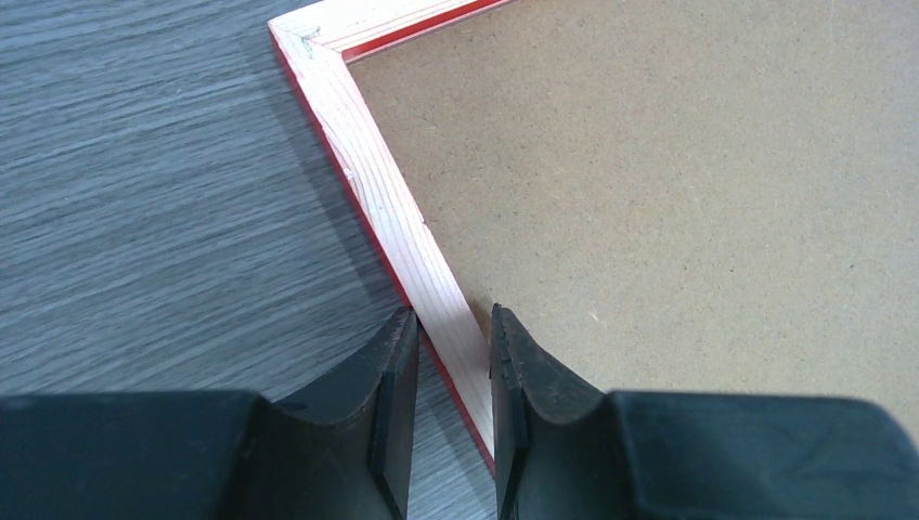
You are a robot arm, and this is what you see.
what sideways move puts the gripper in line with the brown backing board near (656,152)? [cm] No need to be exact. Answer in JSON. Positive means right.
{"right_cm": 8}
How far in front of the tool tip does the brown backing board near (656,152) sit along the approach axis, ignoring sideways offset? [cm] No need to be exact. Answer in JSON.
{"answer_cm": 6}
